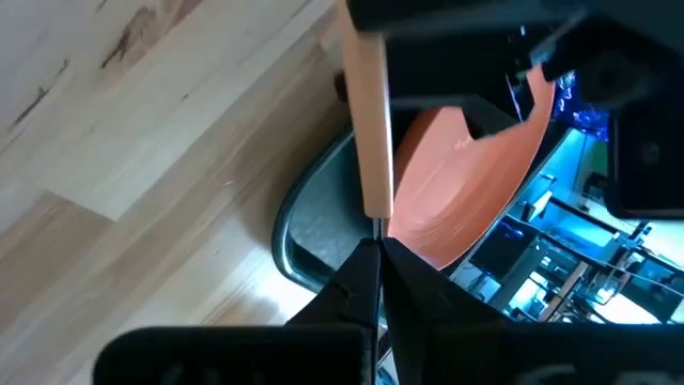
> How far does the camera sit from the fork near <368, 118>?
8.3 cm, roughly.
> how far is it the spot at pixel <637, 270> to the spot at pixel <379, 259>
About 365.4 cm.
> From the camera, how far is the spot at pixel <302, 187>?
Maybe 21.6 cm.
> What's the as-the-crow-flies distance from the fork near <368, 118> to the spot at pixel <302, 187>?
Roughly 13.8 cm in a straight line.
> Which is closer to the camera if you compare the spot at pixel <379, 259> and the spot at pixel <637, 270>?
Should be the spot at pixel <379, 259>.
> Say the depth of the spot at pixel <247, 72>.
Somewhere near 18.1 cm.
